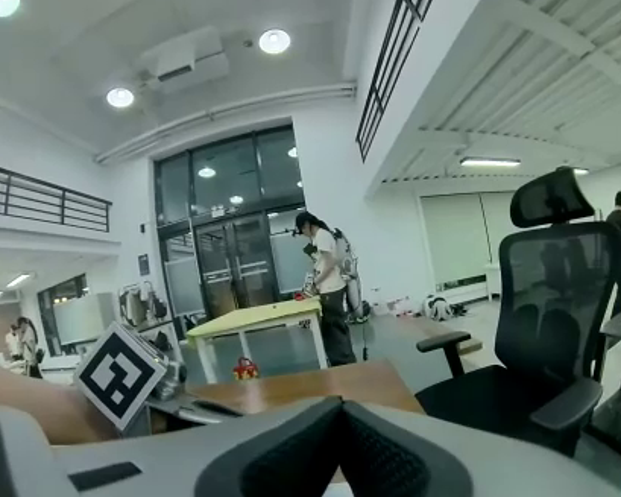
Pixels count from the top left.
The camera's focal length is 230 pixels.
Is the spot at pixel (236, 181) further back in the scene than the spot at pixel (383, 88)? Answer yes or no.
Yes.
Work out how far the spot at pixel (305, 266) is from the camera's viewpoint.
4.72 m.
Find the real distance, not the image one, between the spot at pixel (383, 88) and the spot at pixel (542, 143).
2.83 m.
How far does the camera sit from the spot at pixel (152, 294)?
4.41 m.
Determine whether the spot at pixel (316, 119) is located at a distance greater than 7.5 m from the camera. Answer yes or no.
No.
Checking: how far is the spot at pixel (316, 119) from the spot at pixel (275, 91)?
0.99 m.
